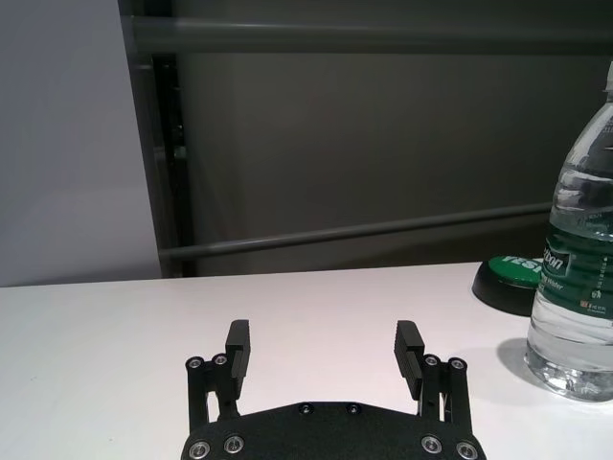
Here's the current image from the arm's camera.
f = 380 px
### please estimate depth for the surface at 402,429
Report lengths in cm. Just the number.
9.5

### Which one is farther, camera-wise: the surface at 461,21 or the surface at 98,119?
surface at 461,21

### Work out how far the surface at 393,128 is from the camera's viewpoint. Report lengths in cm. Just the number.
86.8

### farther from camera: the surface at 382,287 than the surface at 571,395?
yes

### dist the surface at 382,287 to the surface at 445,250 in cm? Just the number.
68.2

### Where along the depth axis is the surface at 445,250, counting from the camera in cm? Just the number.
102.5

